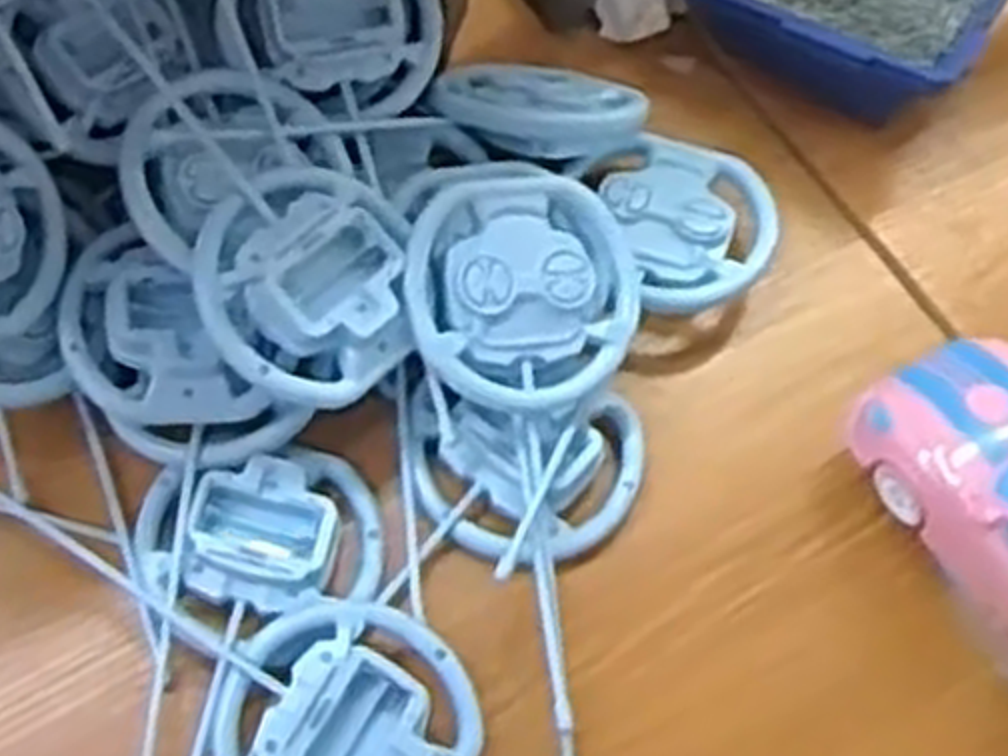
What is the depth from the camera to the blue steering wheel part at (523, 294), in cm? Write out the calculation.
Opposite edges: (525, 173), (525, 416)
True span across the line of sight: about 10.7 cm
Apparent span = 416 - 173 = 243 px
Focal length: about 1550 px
Depth = focal length * true span / apparent span = 1550 * 10.7 / 243 = 68.3 cm
